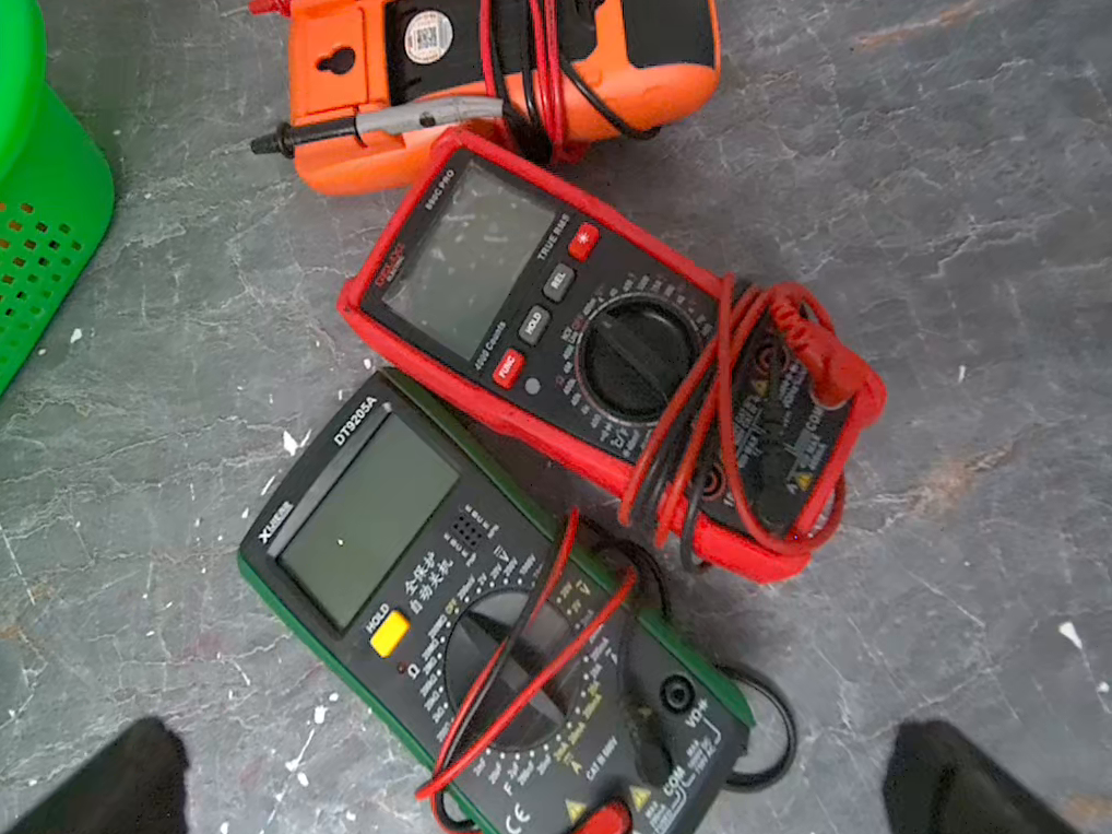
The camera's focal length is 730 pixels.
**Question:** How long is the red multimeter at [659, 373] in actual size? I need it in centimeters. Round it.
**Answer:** 17 centimeters

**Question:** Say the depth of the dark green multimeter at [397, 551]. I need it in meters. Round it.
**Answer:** 0.25 meters

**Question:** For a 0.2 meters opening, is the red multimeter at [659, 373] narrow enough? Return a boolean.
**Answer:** True

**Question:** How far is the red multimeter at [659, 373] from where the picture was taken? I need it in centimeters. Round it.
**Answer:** 22 centimeters

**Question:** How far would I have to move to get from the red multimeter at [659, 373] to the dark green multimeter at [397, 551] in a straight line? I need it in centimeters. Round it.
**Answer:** 11 centimeters

